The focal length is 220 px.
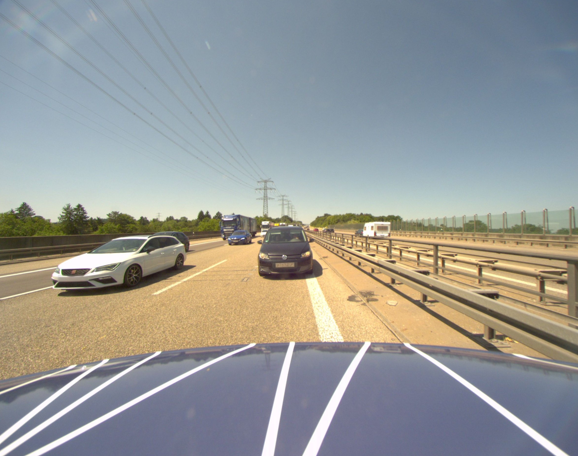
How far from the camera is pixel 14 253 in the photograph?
12.7 metres

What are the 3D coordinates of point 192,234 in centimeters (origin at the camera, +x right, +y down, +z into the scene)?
(-1598, 113, 3685)

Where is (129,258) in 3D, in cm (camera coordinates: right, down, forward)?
(-458, 87, 645)

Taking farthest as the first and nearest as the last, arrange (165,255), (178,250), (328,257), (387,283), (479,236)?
(479,236) > (328,257) > (178,250) > (165,255) > (387,283)

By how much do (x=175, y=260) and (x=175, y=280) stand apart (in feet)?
3.66

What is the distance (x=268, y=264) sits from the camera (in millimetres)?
6488

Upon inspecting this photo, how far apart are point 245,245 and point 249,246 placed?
85 centimetres

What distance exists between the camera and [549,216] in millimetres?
20720

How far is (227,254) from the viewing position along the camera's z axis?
48.7 feet

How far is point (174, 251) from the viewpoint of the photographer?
28.5ft

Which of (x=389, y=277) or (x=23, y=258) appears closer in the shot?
(x=389, y=277)

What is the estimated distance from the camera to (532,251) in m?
16.9

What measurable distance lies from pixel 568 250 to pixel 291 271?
2513 cm

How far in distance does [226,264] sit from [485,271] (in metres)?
9.55

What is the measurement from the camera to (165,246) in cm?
831

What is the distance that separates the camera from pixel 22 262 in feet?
42.8

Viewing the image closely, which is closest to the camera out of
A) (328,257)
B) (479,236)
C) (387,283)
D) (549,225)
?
(387,283)

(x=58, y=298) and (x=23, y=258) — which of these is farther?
(x=23, y=258)

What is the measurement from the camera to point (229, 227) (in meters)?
33.6

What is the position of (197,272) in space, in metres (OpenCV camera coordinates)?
(-3.62, 1.78, 8.86)

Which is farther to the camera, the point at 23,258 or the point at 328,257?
the point at 23,258

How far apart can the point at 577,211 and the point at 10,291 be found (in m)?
34.9

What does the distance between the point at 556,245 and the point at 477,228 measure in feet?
29.4
